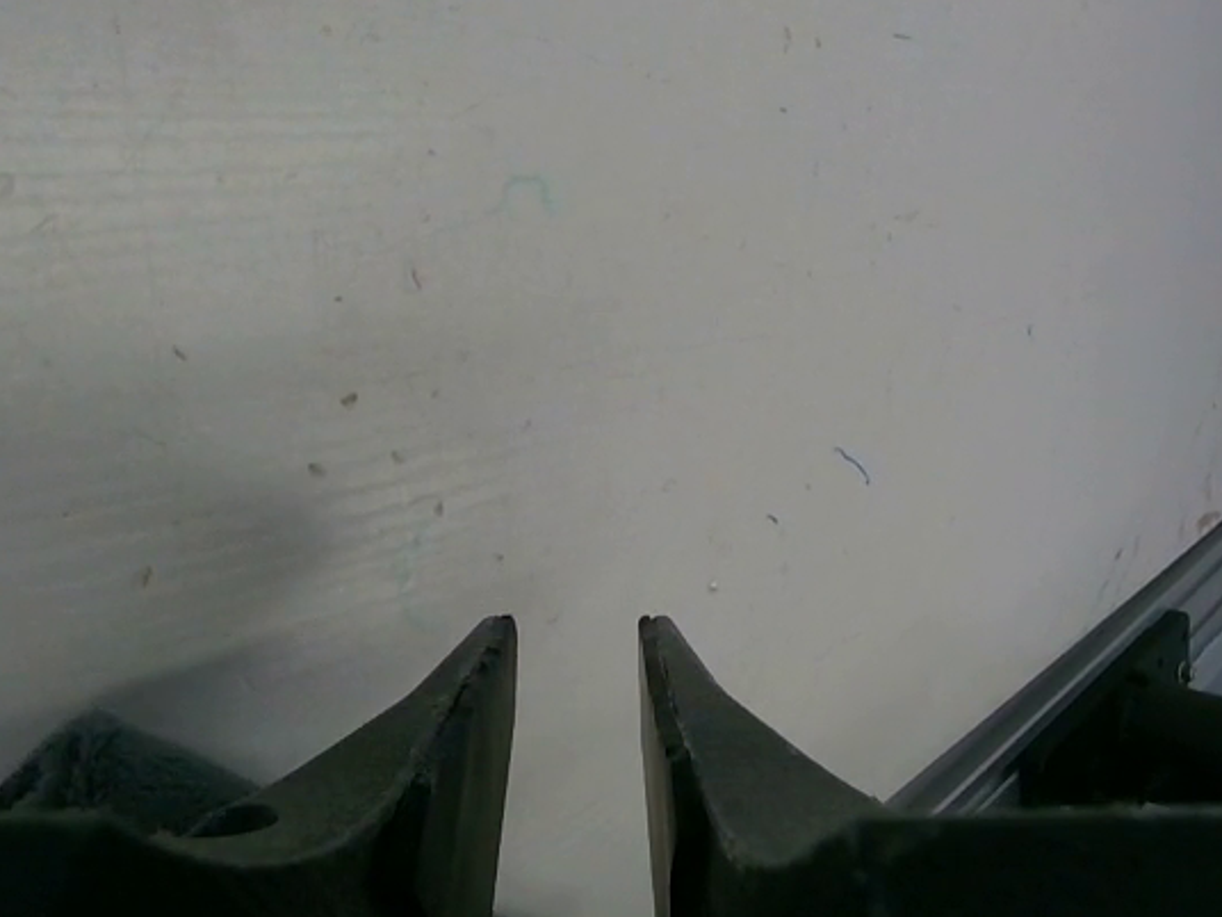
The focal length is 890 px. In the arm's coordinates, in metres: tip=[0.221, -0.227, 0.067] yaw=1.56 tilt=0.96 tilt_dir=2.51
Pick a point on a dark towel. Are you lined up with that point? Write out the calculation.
Dark towel: at (99, 763)
Spot straight below the gripper: (409, 567)
Gap right in the image ≈ -0.063 m
Gap up in the image ≈ -0.026 m
Image right, in the arm's axes = (cos(yaw), sin(yaw)) = (cos(1.56), sin(1.56)) = (0.011, 1.000)
Image up, in the arm's axes = (-sin(yaw), cos(yaw)) = (-1.000, 0.011)
Move = gap right × image right + gap up × image up = -0.063 × (0.011, 1.000) + (-0.026) × (-1.000, 0.011) = (0.025, -0.063) m
Target = tip + move = (0.221, -0.227) + (0.025, -0.063) = (0.246, -0.290) m
Distance to move = √(0.025² + (-0.063)²) = 0.068 m
Lined up (within 0.02 m)? 0.068 ≥ 0.02, so no
